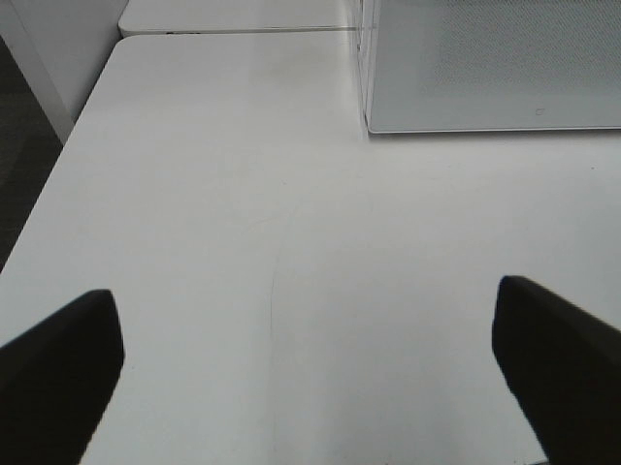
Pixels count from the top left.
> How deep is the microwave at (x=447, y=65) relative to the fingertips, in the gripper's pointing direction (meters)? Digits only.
0.386
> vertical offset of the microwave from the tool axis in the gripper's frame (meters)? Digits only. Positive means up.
0.039
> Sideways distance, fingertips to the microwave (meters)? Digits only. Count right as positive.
0.141
